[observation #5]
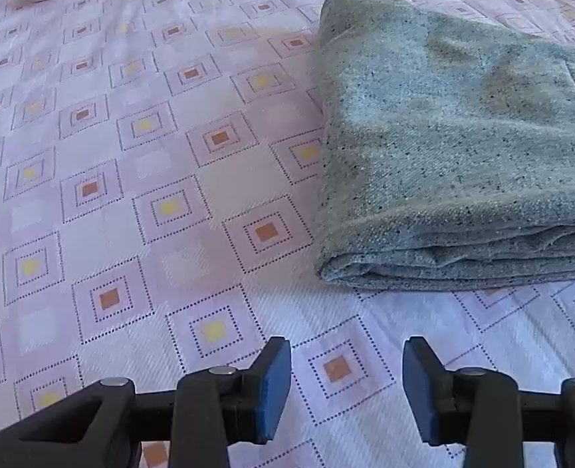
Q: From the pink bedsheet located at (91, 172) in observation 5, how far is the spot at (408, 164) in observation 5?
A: 18.7 centimeters.
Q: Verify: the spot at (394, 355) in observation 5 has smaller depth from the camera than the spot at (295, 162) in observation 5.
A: Yes.
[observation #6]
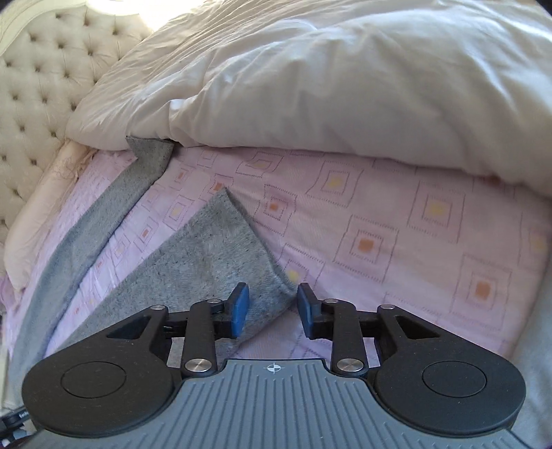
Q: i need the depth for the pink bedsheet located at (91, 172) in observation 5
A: 28.5 centimeters.
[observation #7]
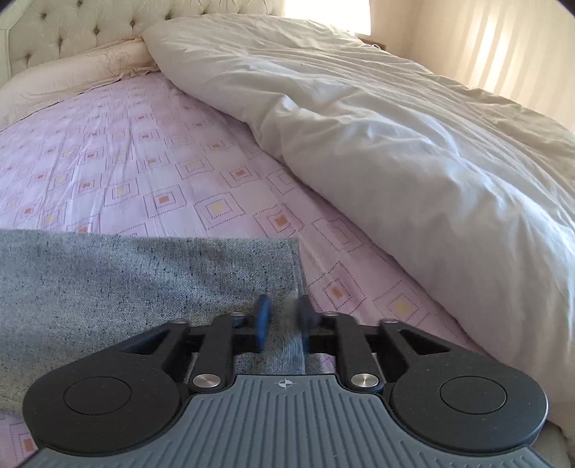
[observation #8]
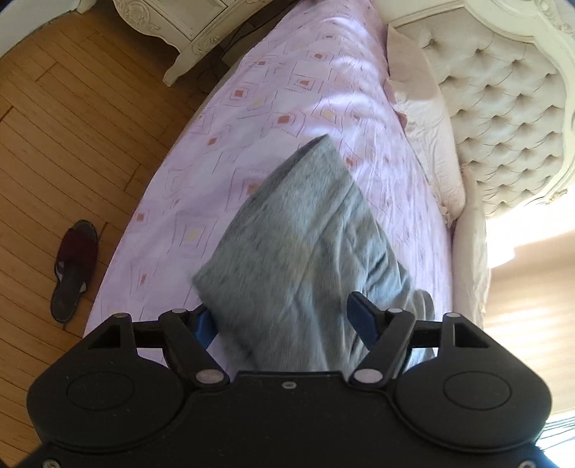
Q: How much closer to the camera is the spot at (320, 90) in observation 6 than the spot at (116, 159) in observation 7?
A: 10.7 centimeters.
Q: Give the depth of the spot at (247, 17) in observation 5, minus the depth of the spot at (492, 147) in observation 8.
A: -48.0 centimeters.
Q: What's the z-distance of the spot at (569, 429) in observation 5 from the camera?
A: 7.6 centimeters.
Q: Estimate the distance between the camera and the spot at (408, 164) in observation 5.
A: 21.2 centimeters.
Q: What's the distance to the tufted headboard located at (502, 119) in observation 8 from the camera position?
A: 74.5 centimeters.
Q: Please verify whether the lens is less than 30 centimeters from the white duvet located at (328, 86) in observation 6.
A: Yes.
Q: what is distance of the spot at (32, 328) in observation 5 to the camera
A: 21.7 centimeters.
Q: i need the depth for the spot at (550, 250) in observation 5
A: 20.5 centimeters.
